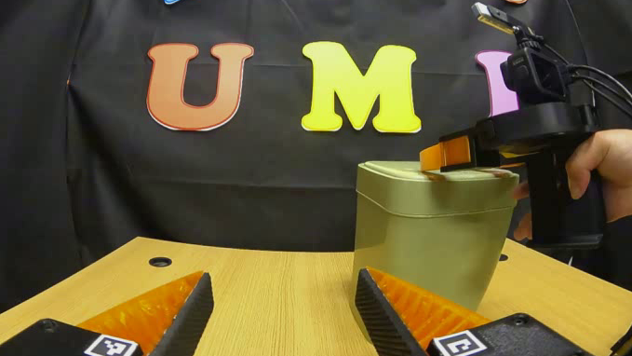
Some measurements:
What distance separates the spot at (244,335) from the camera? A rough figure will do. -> 35 cm
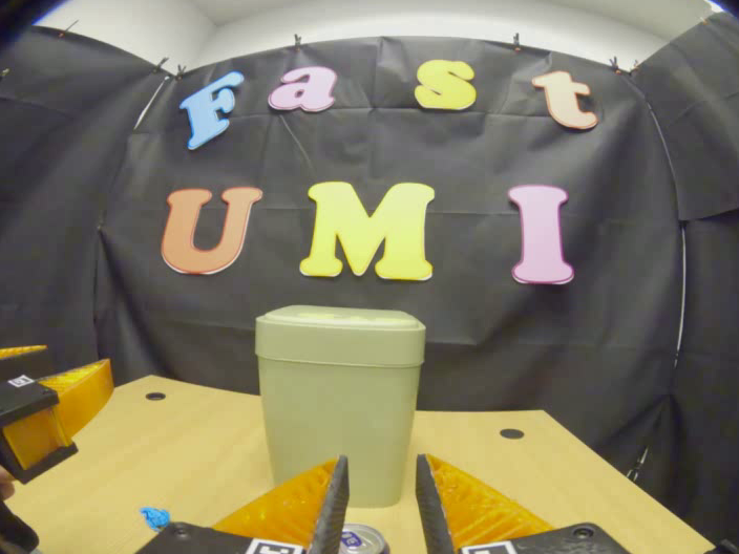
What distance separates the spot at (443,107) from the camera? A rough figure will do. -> 90 cm
